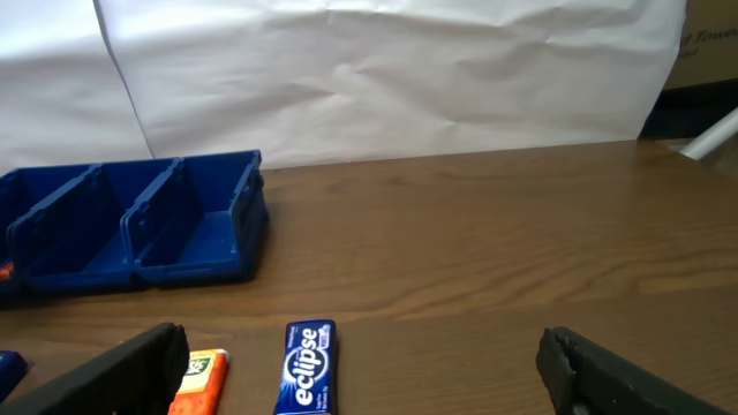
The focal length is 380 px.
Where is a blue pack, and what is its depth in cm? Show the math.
Pixel: (308, 368)
Opposite edges: (283, 367), (337, 367)
Size in the image = 337 − 283 = 54 px
Actual size ≈ 3.6 cm
Distance from the camera = focal length × actual size / size in the image = 380 × 3.6 / 54 = 25.3 cm
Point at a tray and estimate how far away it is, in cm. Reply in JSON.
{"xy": [137, 219], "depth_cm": 35.2}
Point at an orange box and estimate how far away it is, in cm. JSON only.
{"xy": [198, 378], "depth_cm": 26.2}
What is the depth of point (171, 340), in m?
0.09
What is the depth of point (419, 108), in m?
0.58
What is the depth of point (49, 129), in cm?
55.3
